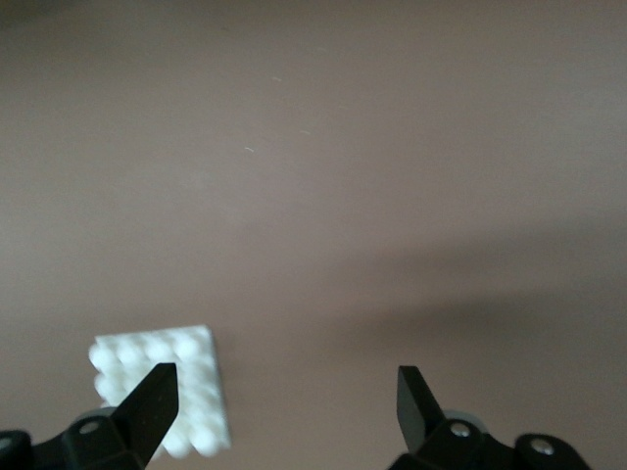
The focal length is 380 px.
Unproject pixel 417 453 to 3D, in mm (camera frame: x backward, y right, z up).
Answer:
(-92, 25, -53)

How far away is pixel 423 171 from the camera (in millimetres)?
358

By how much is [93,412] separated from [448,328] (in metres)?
0.395

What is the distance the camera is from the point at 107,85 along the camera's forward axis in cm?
39.2

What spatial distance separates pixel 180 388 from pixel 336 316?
0.588ft

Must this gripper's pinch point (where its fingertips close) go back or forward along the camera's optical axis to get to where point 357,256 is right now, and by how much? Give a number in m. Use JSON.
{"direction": "forward", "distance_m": 0.209}

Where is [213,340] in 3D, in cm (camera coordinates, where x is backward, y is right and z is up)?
(-39.7, -10.8, -10.9)

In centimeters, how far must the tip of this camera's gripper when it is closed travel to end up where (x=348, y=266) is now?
21.7

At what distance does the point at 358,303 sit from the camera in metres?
0.375

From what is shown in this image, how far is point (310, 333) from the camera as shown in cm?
38.4

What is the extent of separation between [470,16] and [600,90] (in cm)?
13.3

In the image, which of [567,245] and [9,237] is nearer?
[567,245]

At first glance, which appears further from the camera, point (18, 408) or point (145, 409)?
point (18, 408)

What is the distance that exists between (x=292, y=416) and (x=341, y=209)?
0.724 feet

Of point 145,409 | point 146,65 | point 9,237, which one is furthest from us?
point 9,237

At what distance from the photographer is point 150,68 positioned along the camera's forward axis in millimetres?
385

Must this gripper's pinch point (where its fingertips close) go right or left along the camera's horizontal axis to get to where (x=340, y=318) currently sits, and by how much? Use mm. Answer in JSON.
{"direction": "right", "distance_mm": 35}

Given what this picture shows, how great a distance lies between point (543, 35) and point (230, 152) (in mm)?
308

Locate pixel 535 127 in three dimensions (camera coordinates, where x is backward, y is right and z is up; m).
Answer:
(-0.343, 0.200, 0.099)

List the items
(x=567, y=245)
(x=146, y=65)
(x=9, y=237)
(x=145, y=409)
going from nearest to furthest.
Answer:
(x=145, y=409) → (x=567, y=245) → (x=146, y=65) → (x=9, y=237)

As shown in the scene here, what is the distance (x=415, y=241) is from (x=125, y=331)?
32.1cm

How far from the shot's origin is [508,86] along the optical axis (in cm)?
34.3

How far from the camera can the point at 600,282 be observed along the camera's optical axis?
0.345 metres

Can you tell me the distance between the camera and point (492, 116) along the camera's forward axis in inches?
13.66

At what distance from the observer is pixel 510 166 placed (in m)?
0.348

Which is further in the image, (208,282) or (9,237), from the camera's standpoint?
(9,237)

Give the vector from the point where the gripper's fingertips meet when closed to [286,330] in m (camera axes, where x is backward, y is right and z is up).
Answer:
(-0.223, -0.019, -0.036)
